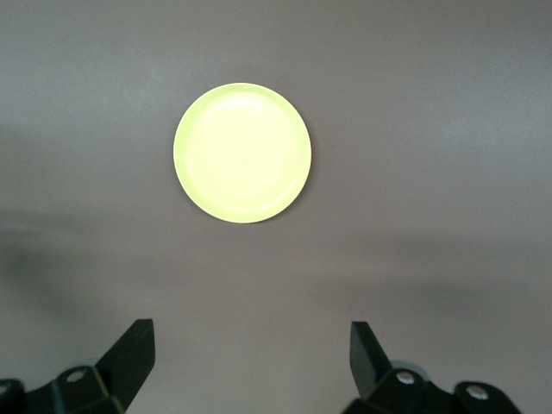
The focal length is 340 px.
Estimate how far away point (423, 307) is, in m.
0.47
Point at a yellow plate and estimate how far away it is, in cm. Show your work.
Pixel: (242, 142)
Opposite edges: (242, 83), (242, 222)
Span in the image = 222 - 83 = 139 px
True span: about 18.4 cm
Depth = focal length * true span / span in the image = 340 * 18.4 / 139 = 45.0 cm
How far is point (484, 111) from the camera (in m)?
0.43
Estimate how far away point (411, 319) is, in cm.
47.9
